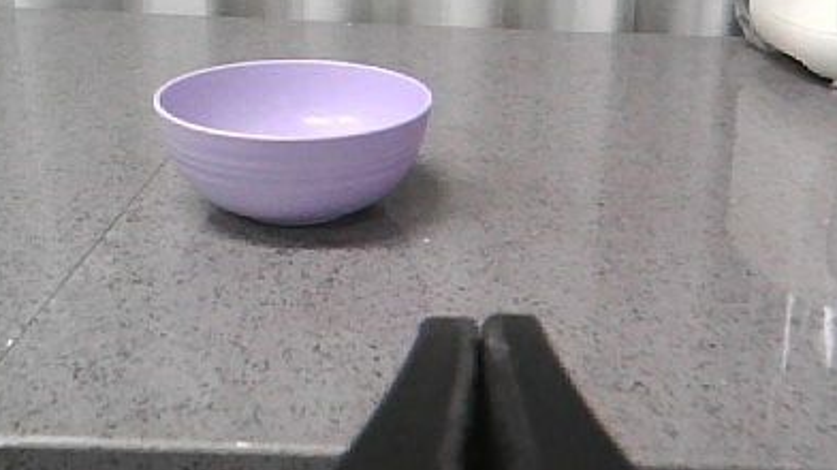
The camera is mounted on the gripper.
Prompt: is the bowl on the gripper's right side
(Y/N)
Response: N.

Prompt: From the tips of the fingers, how far forward along the approach axis is the bowl? Answer in a sentence.
Response: It's 328 mm.

